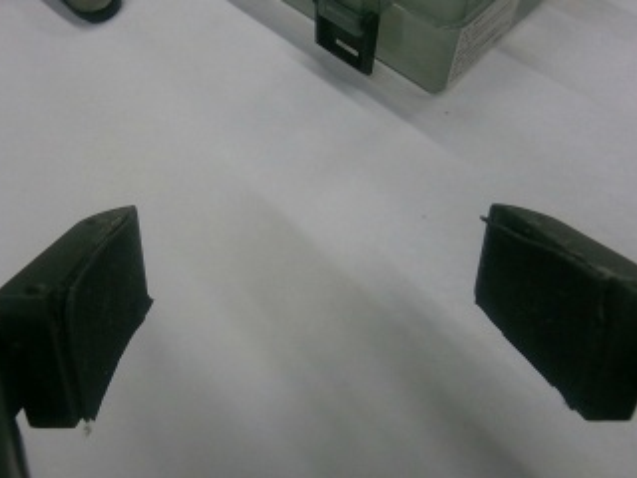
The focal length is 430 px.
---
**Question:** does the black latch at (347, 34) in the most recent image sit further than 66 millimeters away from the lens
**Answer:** Yes

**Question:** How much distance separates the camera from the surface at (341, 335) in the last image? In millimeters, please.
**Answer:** About 133 millimeters

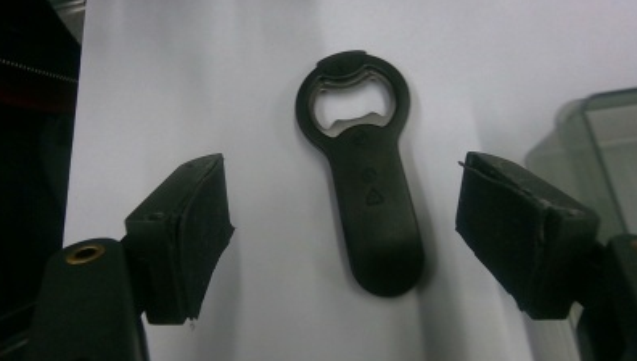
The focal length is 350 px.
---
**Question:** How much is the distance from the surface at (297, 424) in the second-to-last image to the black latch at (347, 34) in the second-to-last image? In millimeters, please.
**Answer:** About 131 millimeters

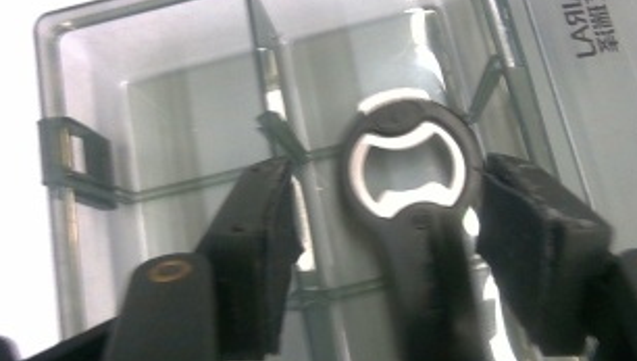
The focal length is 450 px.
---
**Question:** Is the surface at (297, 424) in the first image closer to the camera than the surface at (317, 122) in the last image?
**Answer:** Yes

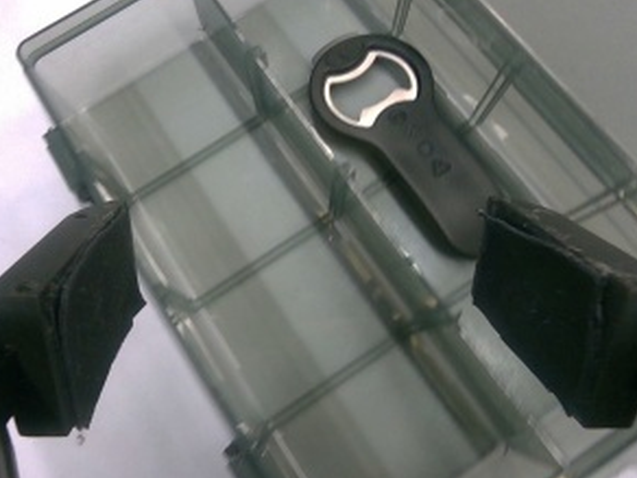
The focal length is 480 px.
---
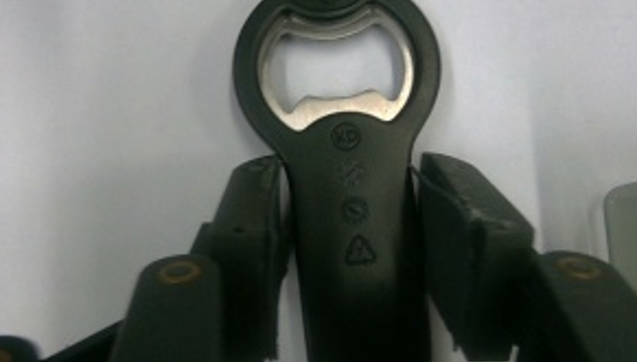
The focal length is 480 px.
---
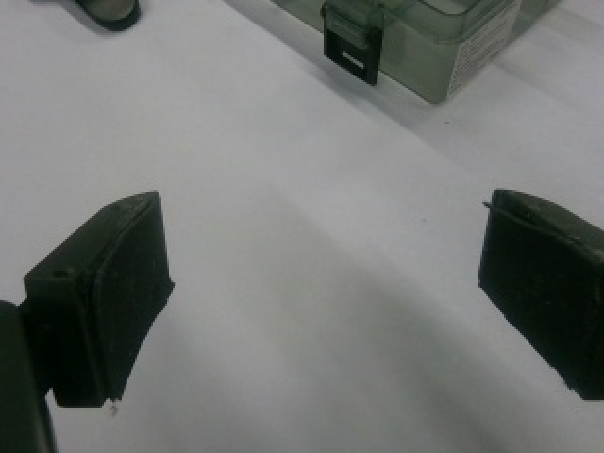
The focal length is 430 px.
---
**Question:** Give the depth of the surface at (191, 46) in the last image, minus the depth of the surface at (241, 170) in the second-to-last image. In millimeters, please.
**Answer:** 107 millimeters

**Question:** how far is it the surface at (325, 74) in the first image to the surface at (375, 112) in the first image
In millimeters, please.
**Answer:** About 28 millimeters

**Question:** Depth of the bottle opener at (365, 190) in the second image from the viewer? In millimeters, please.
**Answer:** About 129 millimeters

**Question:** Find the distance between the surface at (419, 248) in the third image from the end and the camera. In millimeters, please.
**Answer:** About 174 millimeters

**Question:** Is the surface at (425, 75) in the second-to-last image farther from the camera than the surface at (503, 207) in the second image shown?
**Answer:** Yes

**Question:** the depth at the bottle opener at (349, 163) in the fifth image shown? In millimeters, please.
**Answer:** About 92 millimeters

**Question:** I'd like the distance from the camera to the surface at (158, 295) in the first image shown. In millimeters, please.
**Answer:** About 141 millimeters

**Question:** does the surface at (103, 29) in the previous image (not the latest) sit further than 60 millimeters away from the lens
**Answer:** Yes

